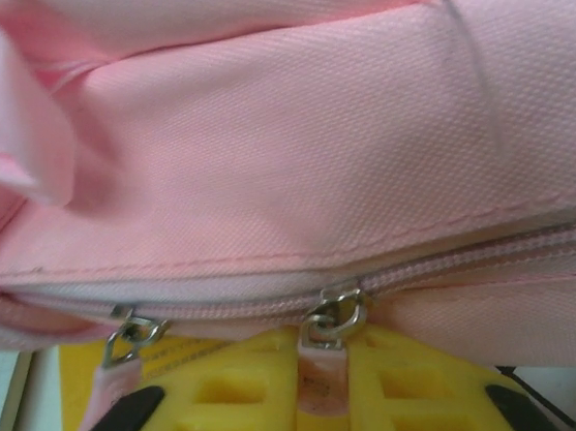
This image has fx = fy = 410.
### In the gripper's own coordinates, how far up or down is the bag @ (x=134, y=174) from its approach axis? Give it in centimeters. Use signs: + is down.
-3.6

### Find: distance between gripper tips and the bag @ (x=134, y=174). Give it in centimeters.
5.7

